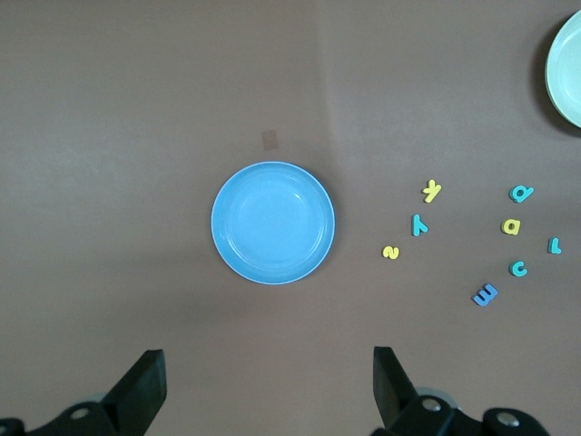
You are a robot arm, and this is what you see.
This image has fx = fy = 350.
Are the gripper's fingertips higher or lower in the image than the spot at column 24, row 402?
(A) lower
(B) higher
B
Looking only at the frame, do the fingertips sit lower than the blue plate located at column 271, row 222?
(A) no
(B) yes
B
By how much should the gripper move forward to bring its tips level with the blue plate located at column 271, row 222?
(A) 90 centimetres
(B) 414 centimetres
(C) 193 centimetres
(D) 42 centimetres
D
